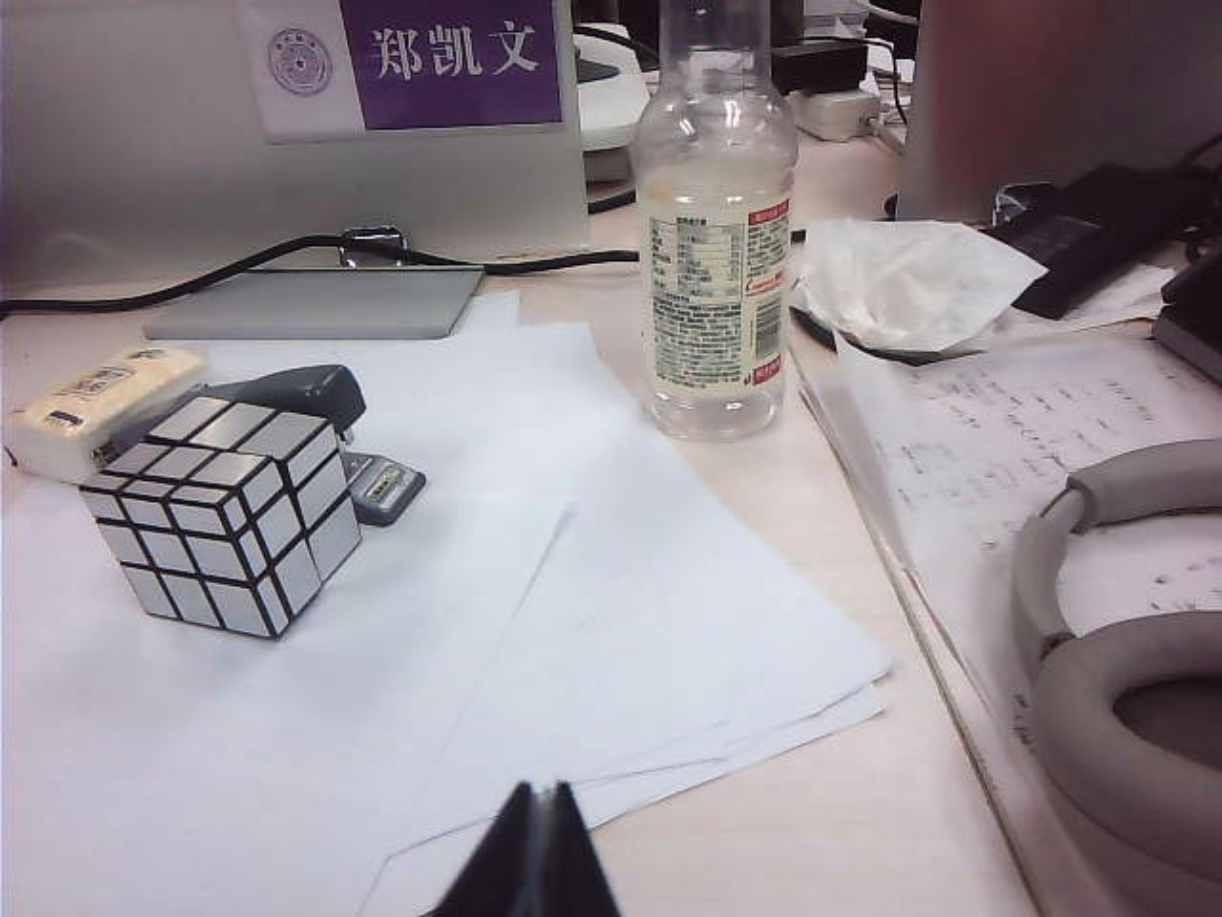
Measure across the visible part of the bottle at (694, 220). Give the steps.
Real size ≈ 5.8 cm
Endpoints: (642, 220), (789, 220)
Size in the image = 789 − 642 = 147 px
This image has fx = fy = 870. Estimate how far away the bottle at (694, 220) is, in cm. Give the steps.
Distance from the camera = focal length × real size ÷ size in the image = 870 × 5.8 ÷ 147 = 34.3 cm
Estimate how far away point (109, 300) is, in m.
0.540
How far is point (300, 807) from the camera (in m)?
0.246
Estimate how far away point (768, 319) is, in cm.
36.3
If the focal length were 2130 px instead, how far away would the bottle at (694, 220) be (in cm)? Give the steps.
Distance from the camera = focal length × real size ÷ size in the image = 2130 × 5.8 ÷ 147 = 84.0 cm
